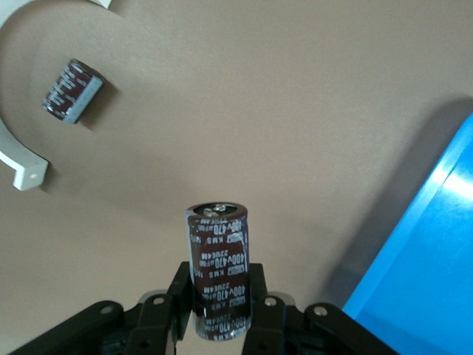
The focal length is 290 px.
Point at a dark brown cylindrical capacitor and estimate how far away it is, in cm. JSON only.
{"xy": [217, 225], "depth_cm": 12.6}
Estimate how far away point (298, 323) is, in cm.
11.0
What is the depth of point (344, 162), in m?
0.251
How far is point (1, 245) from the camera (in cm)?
28.8
